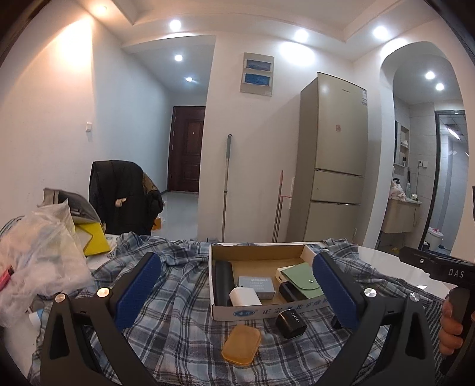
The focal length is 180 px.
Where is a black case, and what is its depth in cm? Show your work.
Pixel: (224, 282)
Edges: (213, 284), (234, 282)
Apparent span = sqrt((234 - 213)**2 + (284 - 282)**2) = 21 px
True span ~ 3.8 cm
Distance from the camera = focal length * true span / apparent span = 180 * 3.8 / 21 = 32.6 cm
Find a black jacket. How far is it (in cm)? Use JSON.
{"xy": [124, 199], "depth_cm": 124.1}
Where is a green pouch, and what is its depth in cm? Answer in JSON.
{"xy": [302, 280], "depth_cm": 31.2}
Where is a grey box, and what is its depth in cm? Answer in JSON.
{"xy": [256, 282], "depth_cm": 31.5}
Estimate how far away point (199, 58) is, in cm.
204.3
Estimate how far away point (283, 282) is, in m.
0.33
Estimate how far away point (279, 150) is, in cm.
173.4
